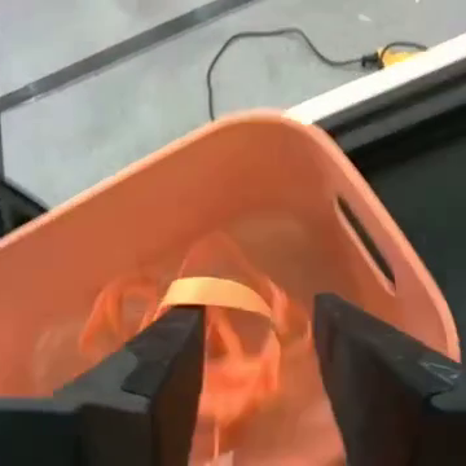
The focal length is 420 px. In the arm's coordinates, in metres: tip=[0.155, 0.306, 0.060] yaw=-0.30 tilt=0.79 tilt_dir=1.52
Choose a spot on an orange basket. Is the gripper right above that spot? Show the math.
Orange basket: at (254, 180)
Where the gripper would land: (284, 343)
Error right in the picture ≈ -0.004 m
Error up in the picture ≈ 0.054 m
Picture right, in the arm's axes = (cos(yaw), sin(yaw)) = (cos(-0.30), sin(-0.30)) = (0.955, -0.296)
Picture up, in the arm's axes = (-sin(yaw), cos(yaw)) = (0.296, 0.955)
Move = error right × picture right + error up × picture up = -0.004 × (0.955, -0.296) + 0.054 × (0.296, 0.955) = (0.012, 0.053) m
New position = tip + move = (0.155, 0.306) + (0.012, 0.053) = (0.167, 0.359) m
Length of the move = √(0.012² + 0.053²) = 0.054 m
Lined up (within 0.02 m)? 0.054 ≥ 0.02, so no
